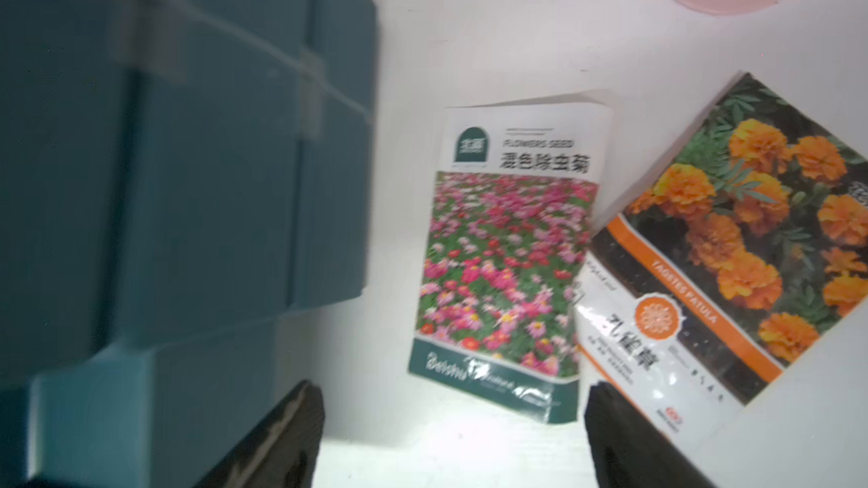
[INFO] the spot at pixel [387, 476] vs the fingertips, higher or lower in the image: lower
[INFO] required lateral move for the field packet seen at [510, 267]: right
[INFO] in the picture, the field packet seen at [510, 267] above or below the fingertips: above
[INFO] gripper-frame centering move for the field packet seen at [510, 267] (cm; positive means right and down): [3.9, 3.2]
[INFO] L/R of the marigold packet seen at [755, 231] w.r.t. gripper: right
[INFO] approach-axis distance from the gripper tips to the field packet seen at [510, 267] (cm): 10.5
